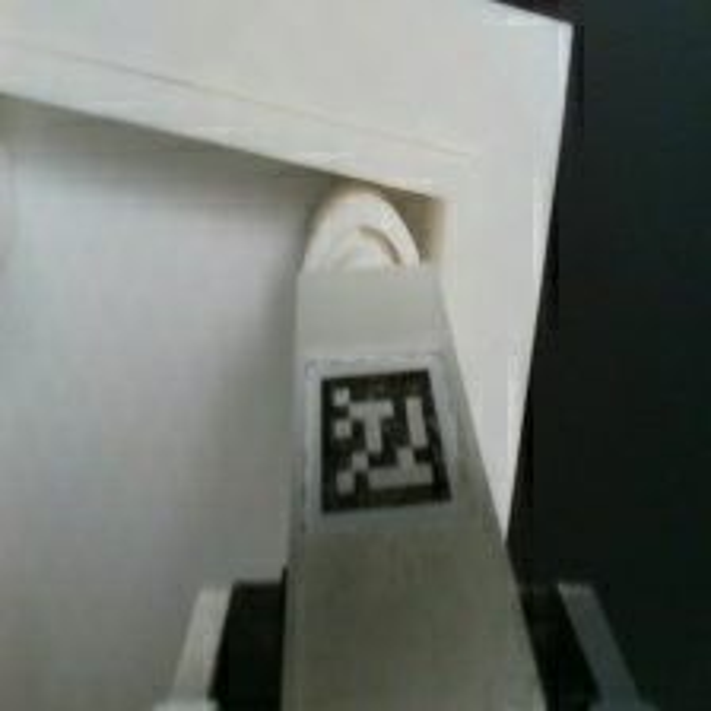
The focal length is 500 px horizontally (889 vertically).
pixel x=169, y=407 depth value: 15.4 centimetres.
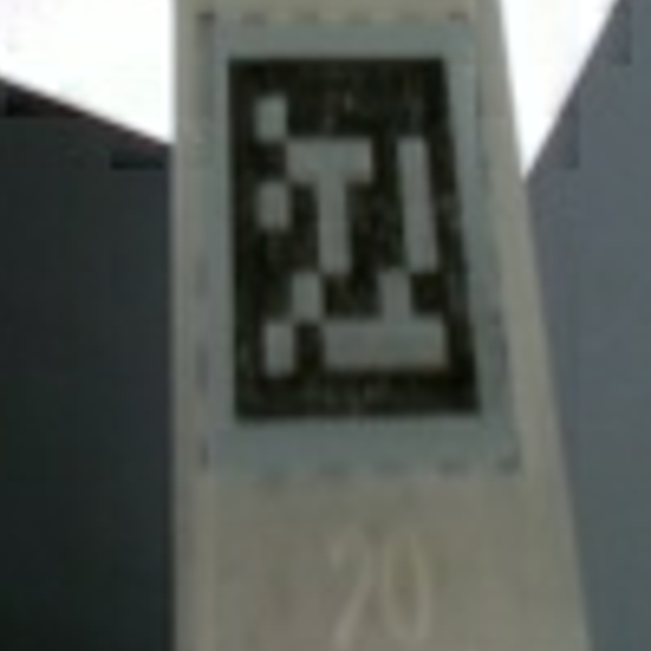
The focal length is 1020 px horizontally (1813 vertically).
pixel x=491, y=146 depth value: 8.9 centimetres.
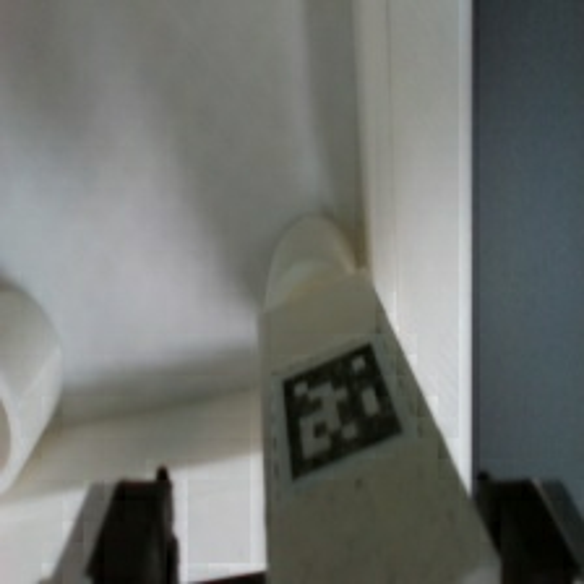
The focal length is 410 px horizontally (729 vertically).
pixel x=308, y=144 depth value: 13.4 centimetres.
